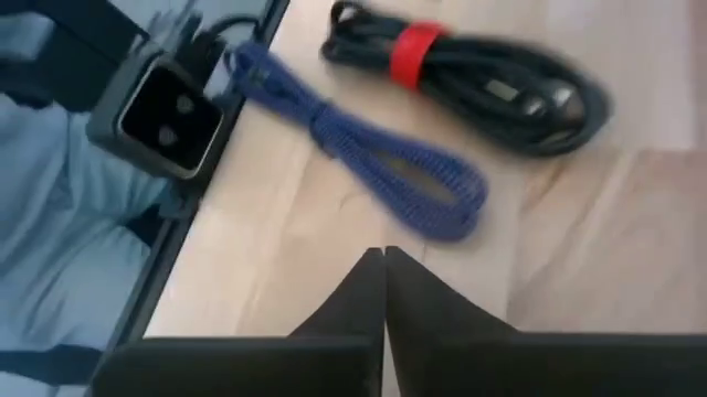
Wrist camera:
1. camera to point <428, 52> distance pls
0.134 m
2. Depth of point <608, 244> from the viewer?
0.107 m
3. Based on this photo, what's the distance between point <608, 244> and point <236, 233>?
0.144 m
